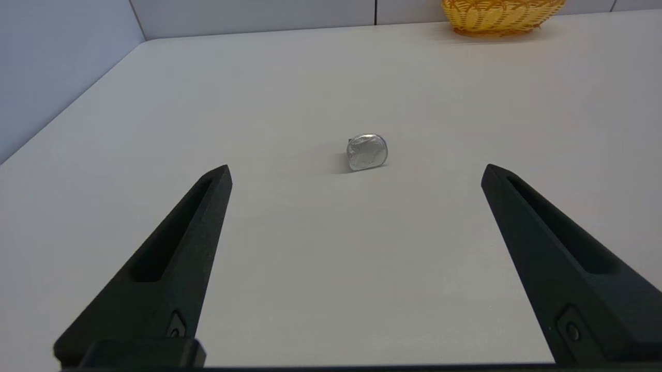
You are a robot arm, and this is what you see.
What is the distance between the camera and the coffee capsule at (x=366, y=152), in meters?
0.282m
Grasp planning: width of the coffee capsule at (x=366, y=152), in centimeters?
3.5cm
